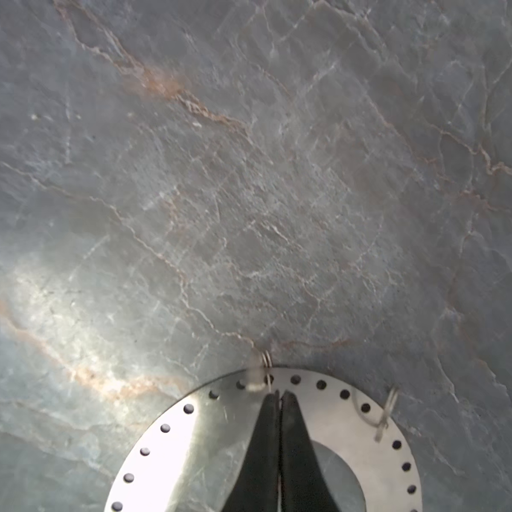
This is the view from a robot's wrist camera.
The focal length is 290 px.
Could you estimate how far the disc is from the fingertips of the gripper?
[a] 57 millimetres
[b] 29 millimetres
[a] 57 millimetres
